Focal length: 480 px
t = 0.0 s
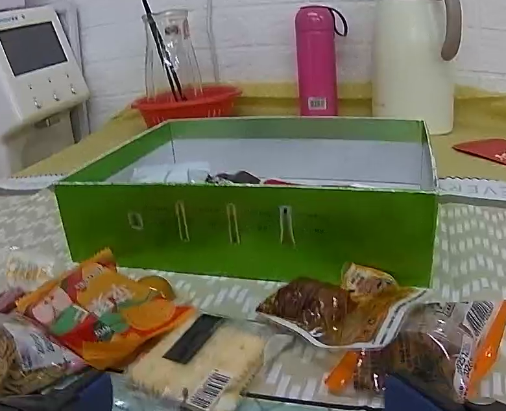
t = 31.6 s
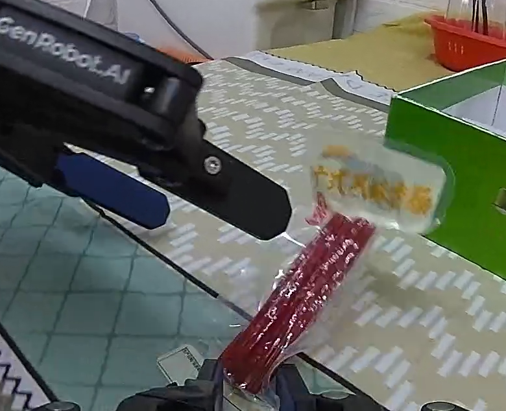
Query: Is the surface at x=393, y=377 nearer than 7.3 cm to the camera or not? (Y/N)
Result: N
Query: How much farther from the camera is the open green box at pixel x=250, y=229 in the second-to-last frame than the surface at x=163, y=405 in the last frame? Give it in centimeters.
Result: 22.6 cm
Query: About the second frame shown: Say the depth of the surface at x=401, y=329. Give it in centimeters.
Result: about 19.0 cm
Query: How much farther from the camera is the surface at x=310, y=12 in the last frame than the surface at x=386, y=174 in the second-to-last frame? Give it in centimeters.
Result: 29.0 cm
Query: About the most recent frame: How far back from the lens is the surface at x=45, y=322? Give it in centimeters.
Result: about 18.6 cm
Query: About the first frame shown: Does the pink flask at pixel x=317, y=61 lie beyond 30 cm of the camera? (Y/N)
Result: Y
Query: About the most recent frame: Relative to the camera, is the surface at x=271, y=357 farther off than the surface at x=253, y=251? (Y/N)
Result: N
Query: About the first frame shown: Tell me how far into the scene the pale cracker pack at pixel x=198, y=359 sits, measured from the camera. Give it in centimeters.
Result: about 23.4 cm
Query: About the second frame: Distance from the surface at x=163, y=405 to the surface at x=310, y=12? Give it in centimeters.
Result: about 78.4 cm
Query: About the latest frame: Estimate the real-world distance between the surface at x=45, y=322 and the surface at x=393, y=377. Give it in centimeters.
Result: about 14.2 cm
